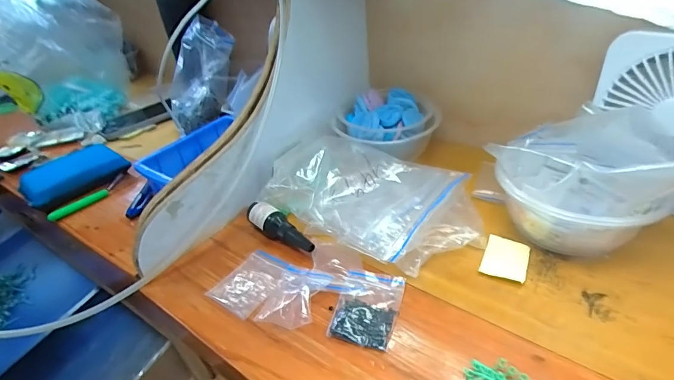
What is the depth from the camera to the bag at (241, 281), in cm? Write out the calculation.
Edges: (224, 307), (271, 260)
Actual span parallel to the image plane ≈ 5.9 cm
Span in the image = √((271 − 224)² + (307 − 260)²) = 66 px
Focal length ≈ 390 px
Depth = focal length × actual span / span in the image = 390 × 5.9 / 66 = 34.9 cm
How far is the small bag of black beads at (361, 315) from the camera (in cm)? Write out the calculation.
Edges: (379, 274), (358, 345)
Actual span parallel to the image plane ≈ 6.0 cm
Span in the image = √((379 − 358)² + (345 − 274)²) = 74 px
Depth = focal length × actual span / span in the image = 390 × 6.0 / 74 = 31.6 cm
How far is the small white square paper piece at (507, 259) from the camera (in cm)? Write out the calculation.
Edges: (483, 254), (527, 267)
Actual span parallel to the image plane ≈ 4.2 cm
Span in the image = √((527 − 483)² + (267 − 254)²) = 46 px
Depth = focal length × actual span / span in the image = 390 × 4.2 / 46 = 35.6 cm
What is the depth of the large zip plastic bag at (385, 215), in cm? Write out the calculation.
Edges: (286, 152), (484, 246)
Actual span parallel to the image plane ≈ 22.2 cm
Span in the image = √((484 − 286)² + (246 − 152)²) = 219 px
Depth = focal length × actual span / span in the image = 390 × 22.2 / 219 = 39.5 cm
